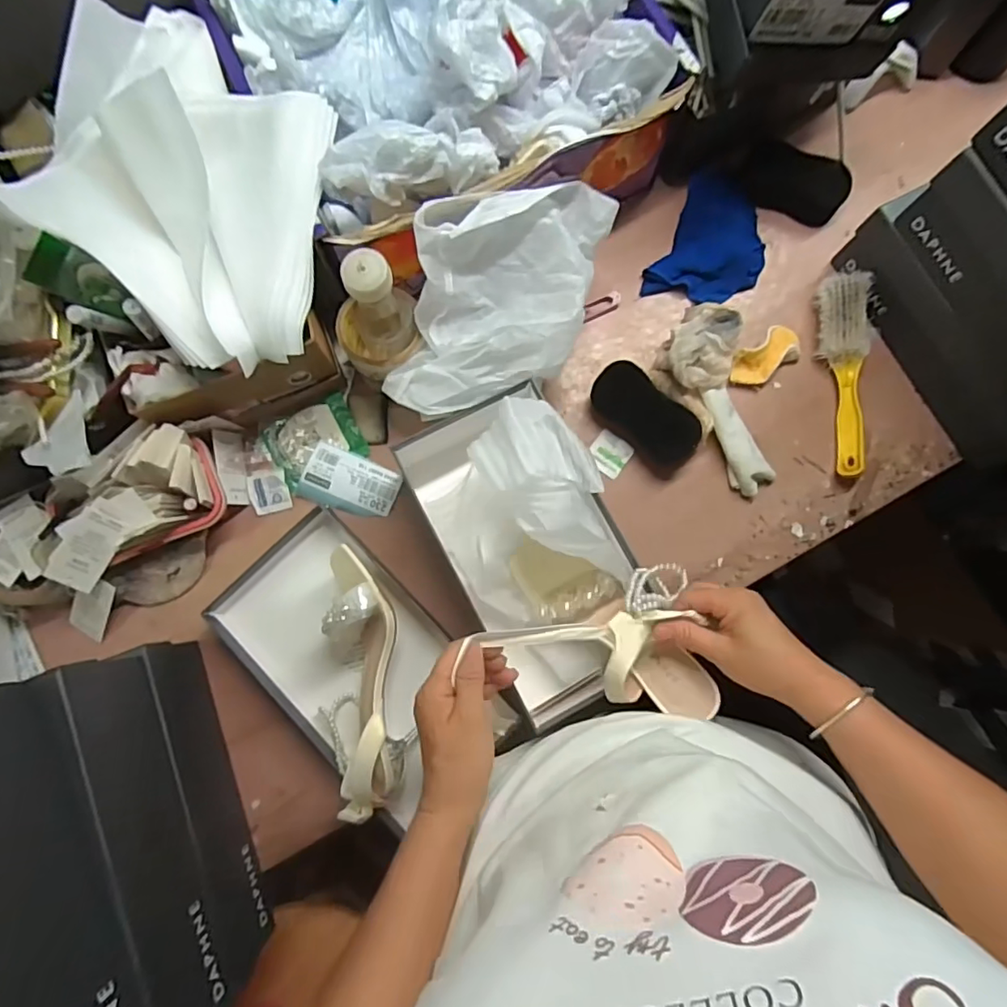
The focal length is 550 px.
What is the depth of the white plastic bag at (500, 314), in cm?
52.6
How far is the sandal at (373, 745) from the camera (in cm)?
53.7
